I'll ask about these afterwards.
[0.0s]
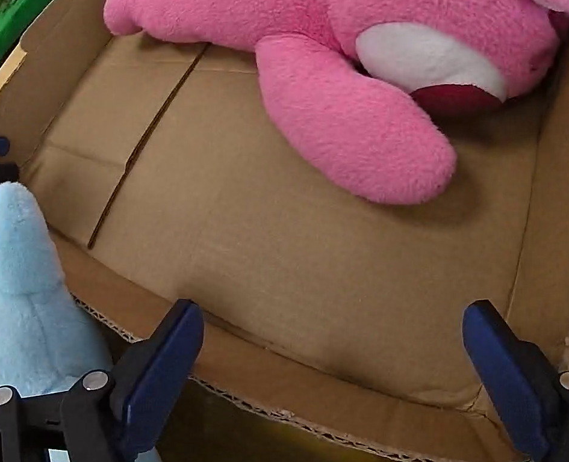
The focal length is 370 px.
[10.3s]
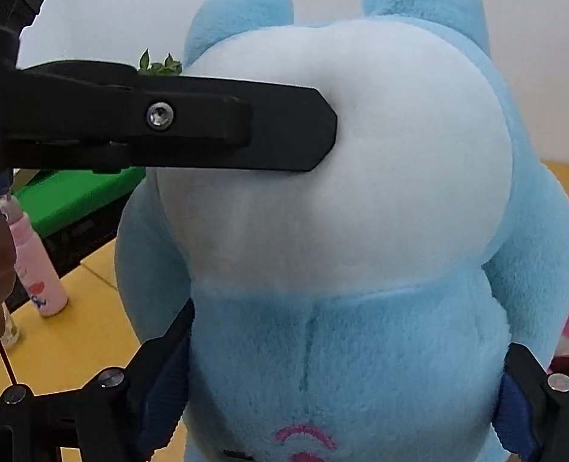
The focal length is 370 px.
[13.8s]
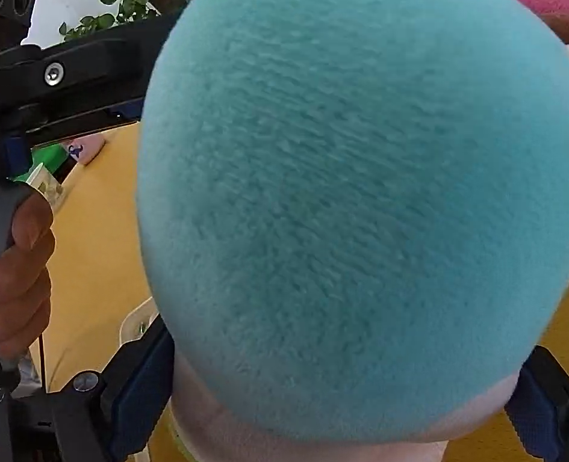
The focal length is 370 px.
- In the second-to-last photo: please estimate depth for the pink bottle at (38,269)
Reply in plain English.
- Its depth is about 504 millimeters.
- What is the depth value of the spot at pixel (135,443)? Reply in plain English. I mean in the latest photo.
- Around 74 millimeters.
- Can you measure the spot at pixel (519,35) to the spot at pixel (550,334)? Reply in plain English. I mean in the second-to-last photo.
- Around 851 millimeters.
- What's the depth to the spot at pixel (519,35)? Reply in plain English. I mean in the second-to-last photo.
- 636 millimeters from the camera.
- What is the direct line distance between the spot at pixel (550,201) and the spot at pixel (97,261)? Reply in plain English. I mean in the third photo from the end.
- roughly 263 millimeters
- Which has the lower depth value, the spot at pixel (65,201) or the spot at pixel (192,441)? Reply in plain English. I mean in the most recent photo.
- It looks like the spot at pixel (192,441) is nearer.
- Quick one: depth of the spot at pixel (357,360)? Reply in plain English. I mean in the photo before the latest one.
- Around 80 millimeters.
